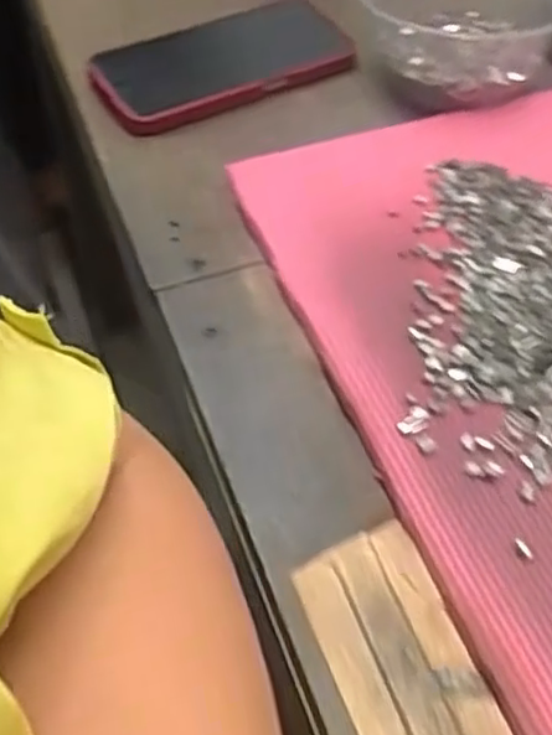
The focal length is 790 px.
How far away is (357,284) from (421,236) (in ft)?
0.16

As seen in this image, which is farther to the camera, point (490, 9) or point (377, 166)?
point (490, 9)

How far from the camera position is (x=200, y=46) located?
1.712 ft

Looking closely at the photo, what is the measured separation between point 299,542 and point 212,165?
8.95 inches

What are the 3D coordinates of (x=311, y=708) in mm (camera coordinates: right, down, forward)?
(14, 123, 303)

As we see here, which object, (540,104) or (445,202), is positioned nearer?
(445,202)

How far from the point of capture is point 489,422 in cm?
34.6

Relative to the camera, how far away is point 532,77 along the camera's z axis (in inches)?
18.89

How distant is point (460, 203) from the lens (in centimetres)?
41.9

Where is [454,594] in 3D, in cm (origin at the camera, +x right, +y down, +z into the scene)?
(7.0, 8.7, 31.2)

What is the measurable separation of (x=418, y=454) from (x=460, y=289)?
0.312 ft

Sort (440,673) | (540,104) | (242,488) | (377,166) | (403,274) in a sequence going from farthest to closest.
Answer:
(540,104)
(377,166)
(403,274)
(242,488)
(440,673)

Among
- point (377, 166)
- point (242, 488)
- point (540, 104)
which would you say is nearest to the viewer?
point (242, 488)

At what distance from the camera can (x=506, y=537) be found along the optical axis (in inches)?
12.60

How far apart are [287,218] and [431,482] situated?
6.49 inches

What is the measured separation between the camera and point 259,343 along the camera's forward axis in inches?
15.12

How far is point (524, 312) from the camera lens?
37.3 cm

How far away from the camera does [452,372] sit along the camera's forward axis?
14.13 inches

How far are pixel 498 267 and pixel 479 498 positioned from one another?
125 mm

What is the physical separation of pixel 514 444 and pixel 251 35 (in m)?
0.35

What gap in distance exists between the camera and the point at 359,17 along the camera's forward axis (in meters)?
0.54

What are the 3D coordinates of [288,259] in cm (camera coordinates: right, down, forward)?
(0.7, -5.6, 40.5)

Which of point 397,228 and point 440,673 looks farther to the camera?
point 397,228
